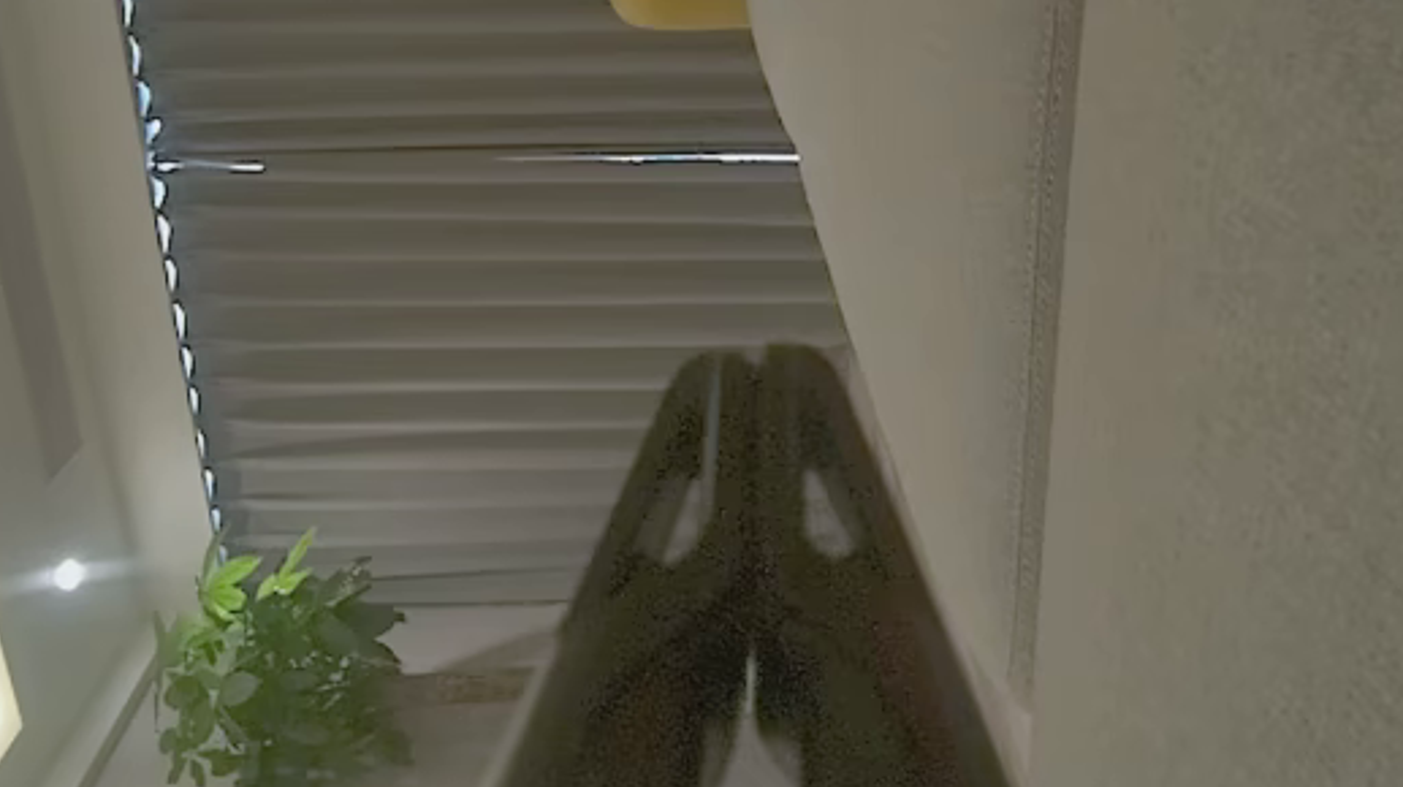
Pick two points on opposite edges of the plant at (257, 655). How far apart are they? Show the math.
Real span ≈ 73.4 cm
Edge pixels: (200, 584), (352, 775)
Span in pixels = √((352 - 200)² + (775 - 584)²) = 244 px
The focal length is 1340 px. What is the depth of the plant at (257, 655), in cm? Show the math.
Depth = focal length · real span / span in pixels = 1340 · 73.4 / 244 = 403.1 cm
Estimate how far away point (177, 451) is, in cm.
410.4
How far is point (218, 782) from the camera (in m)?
3.696
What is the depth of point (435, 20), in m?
3.846
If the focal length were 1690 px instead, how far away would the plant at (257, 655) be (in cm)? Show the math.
Depth = focal length · real span / span in pixels = 1690 · 73.4 / 244 = 508.4 cm
